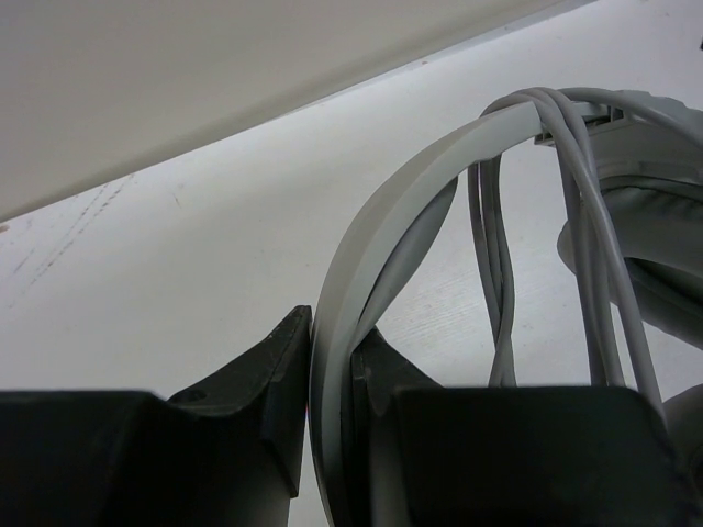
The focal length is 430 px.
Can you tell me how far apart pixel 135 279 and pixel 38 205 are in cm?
17.9

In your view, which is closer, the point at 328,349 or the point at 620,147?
the point at 328,349

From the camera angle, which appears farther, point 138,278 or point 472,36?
point 472,36

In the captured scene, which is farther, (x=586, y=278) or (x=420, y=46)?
(x=420, y=46)

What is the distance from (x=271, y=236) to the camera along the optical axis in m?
0.523

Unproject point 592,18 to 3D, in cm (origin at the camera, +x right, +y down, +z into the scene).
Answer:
(33.1, -35.0, 59.0)

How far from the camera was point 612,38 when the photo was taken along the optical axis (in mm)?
577

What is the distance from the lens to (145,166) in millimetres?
566

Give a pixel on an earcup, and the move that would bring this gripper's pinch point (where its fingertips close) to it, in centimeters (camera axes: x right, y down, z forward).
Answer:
(648,253), offset (11.0, -2.2, 0.1)

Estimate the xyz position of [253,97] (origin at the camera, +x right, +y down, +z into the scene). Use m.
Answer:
(-0.130, -0.221, 0.549)

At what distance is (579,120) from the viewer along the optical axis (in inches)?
4.77

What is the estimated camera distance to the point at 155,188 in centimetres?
55.3

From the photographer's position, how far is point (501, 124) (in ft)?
0.391

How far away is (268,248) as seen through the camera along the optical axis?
519mm

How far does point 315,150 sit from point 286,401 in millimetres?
508

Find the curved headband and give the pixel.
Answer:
[406,187]

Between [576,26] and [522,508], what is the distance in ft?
2.373

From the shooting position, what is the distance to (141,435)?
32 millimetres

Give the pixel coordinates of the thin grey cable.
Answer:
(582, 187)

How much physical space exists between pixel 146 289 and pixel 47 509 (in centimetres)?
53.5
